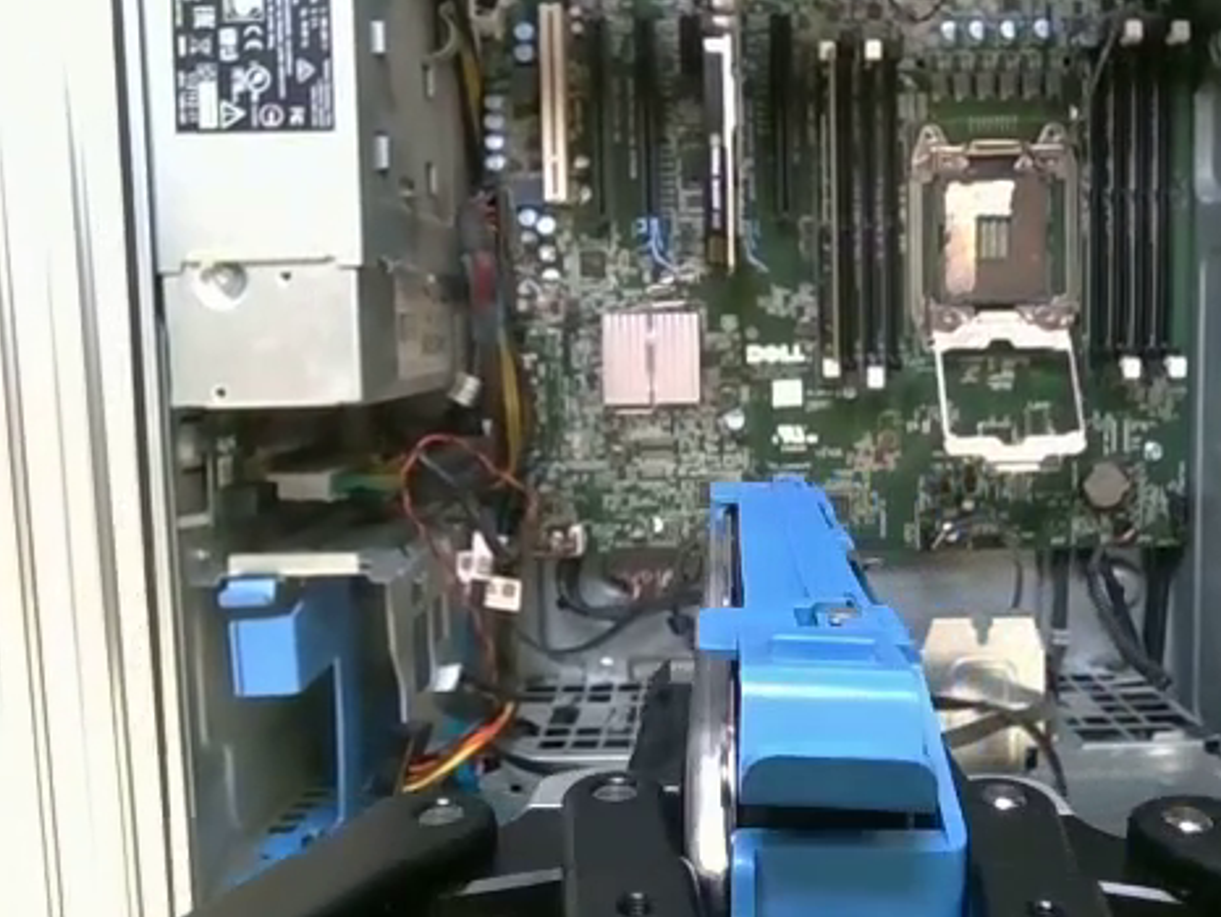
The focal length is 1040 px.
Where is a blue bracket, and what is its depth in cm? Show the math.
Position in the image: (847, 868)
Edges: (737, 748), (938, 727)
Apparent size = √((938 − 737)² + (748 − 727)²) = 202 px
Actual size ≈ 2.1 cm
Depth = focal length × actual size / apparent size = 1040 × 2.1 / 202 = 10.8 cm
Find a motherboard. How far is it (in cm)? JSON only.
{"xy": [837, 176], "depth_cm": 47.3}
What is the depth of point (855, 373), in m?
0.478
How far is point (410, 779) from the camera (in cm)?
32.2
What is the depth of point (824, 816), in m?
0.101
